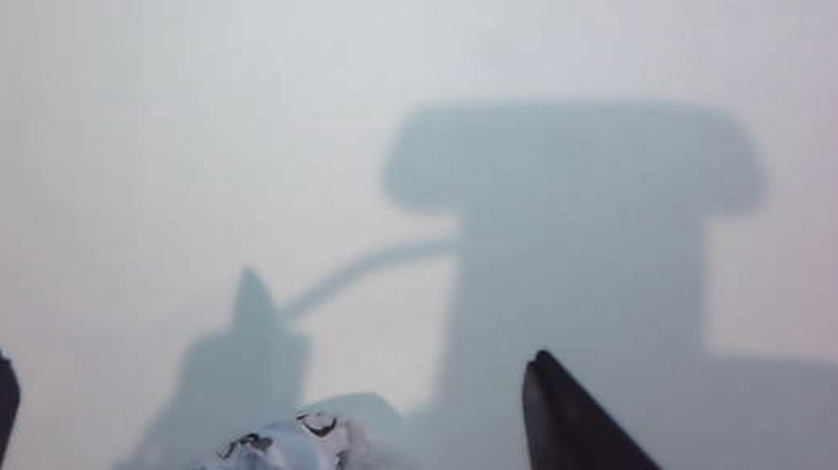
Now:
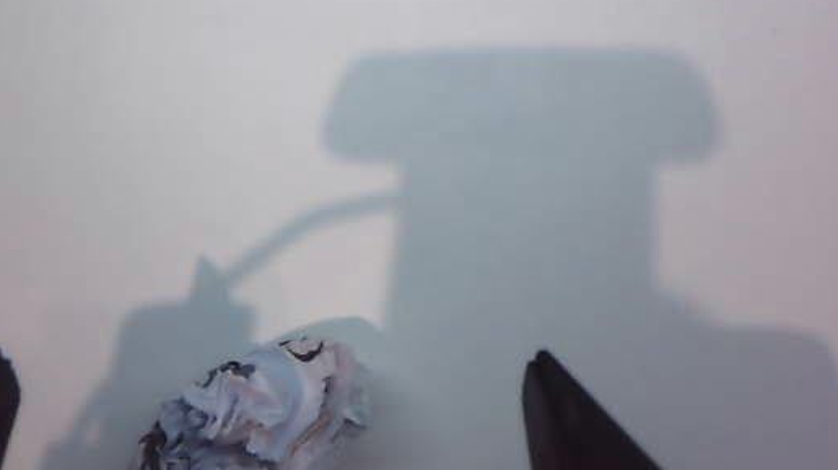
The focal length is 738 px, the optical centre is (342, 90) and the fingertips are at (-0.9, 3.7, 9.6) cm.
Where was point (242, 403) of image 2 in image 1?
out of view
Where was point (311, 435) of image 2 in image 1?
out of view
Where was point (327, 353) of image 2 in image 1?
[341, 430]
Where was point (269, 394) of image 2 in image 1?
[284, 468]
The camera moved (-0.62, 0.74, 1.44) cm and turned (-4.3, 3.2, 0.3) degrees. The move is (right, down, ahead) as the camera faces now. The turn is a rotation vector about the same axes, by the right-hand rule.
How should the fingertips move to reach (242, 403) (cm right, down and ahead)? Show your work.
Same point in image 1: out of view, so can't triangulate
Depth ≈ 14.5 cm
Right of the camera = (x - centre x) · depth / focal length = (242 - 342) · 14.5 / 738 = -2.0 cm
Down from the camera = (y - centre y) · depth / focal length = (403 - 90) · 14.5 / 738 = 6.1 cm
From the fingertips = (right, down, depth) - fingertips = (-2.0, 6.1, 14.5) - (-0.9, 3.7, 9.6) = (-1.1, 2.4, 4.9) cm
Between the fingers? no
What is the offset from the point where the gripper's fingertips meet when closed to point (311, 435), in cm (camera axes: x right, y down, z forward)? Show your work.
Same point in image 1: out of view, so can't triangulate
Depth ≈ 14.6 cm
Right of the camera = (x - centre x) · depth / focal length = (311 - 342) · 14.6 / 738 = -0.6 cm
Down from the camera = (y - centre y) · depth / focal length = (435 - 90) · 14.6 / 738 = 6.8 cm
From the fingertips = (right, down, depth) - fingertips = (-0.6, 6.8, 14.6) - (-0.9, 3.7, 9.6) = (0.3, 3.1, 5.0) cm
Between the fingers? no
